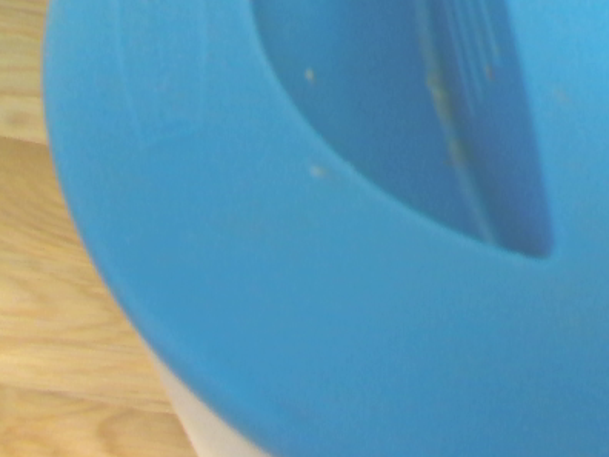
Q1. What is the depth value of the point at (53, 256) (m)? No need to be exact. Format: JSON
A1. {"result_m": 0.40}

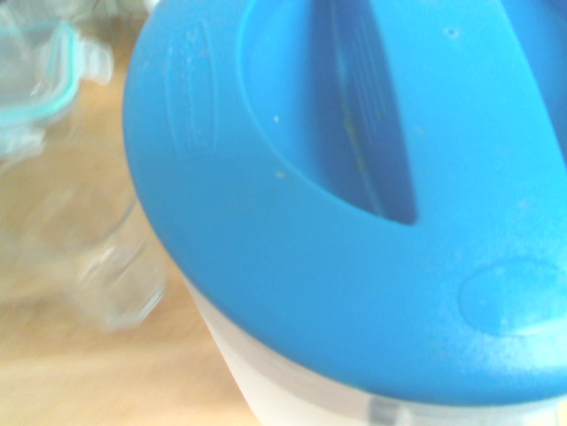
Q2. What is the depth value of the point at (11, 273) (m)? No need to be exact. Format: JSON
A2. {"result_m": 0.42}

